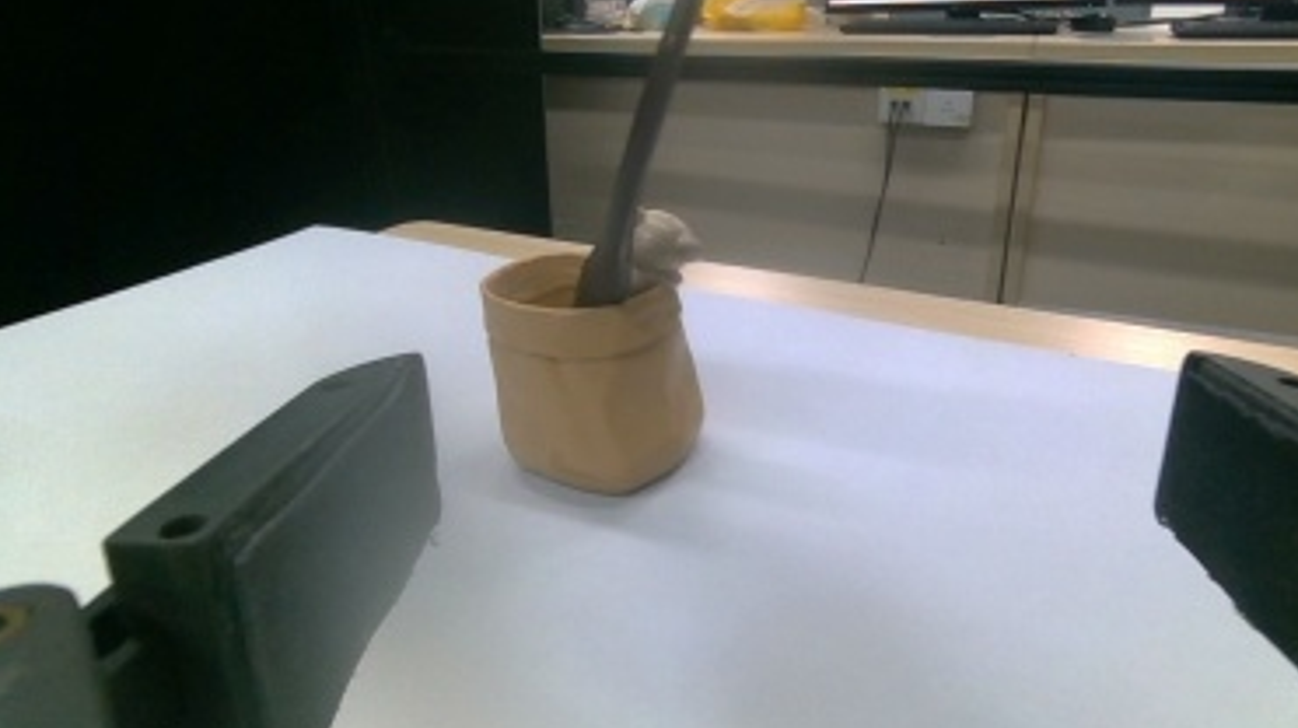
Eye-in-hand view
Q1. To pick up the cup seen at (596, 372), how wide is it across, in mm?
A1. roughly 76 millimetres

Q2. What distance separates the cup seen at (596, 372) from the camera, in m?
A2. roughly 0.275 metres

